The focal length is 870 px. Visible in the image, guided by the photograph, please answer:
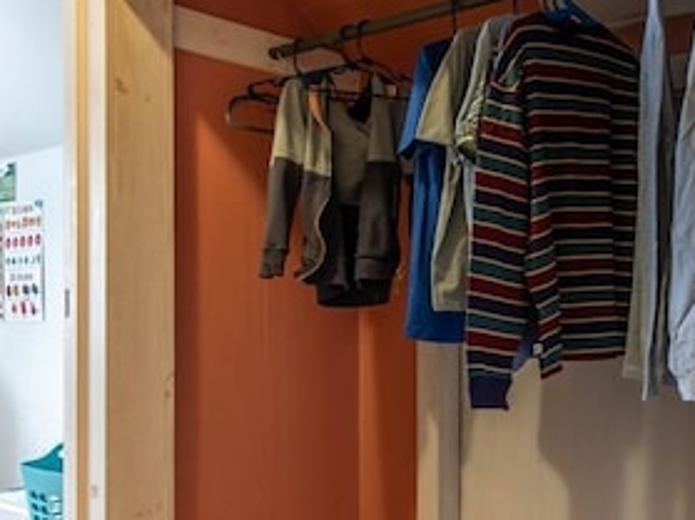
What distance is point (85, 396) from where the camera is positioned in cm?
206

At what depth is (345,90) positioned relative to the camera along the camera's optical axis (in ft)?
7.97

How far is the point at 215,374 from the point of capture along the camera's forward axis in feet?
7.40

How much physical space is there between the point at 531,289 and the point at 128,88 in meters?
1.09

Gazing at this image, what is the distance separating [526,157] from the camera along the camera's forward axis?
4.91 feet

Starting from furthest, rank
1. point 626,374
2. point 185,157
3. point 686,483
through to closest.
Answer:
point 185,157
point 686,483
point 626,374

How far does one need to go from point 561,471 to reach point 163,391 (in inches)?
38.2

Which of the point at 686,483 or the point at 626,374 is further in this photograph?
the point at 686,483

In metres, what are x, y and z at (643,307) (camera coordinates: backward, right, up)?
(-1.39, 0.50, -0.08)

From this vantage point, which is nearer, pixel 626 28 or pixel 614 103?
pixel 614 103

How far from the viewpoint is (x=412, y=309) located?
1.75 m

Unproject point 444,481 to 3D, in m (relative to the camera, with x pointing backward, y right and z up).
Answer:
(-2.31, 0.26, -0.60)

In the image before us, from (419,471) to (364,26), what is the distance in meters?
1.18

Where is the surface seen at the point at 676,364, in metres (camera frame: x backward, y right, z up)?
(-1.31, 0.52, -0.17)

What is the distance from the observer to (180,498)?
7.16 ft

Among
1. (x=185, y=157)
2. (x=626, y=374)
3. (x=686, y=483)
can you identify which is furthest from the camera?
(x=185, y=157)

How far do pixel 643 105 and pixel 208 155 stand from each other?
46.3 inches

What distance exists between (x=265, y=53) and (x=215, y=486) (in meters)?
1.13

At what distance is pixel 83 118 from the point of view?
82.6 inches

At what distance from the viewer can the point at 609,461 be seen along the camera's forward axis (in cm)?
198

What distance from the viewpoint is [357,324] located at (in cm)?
256

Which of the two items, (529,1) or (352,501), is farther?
(352,501)

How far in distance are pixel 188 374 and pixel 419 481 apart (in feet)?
2.24
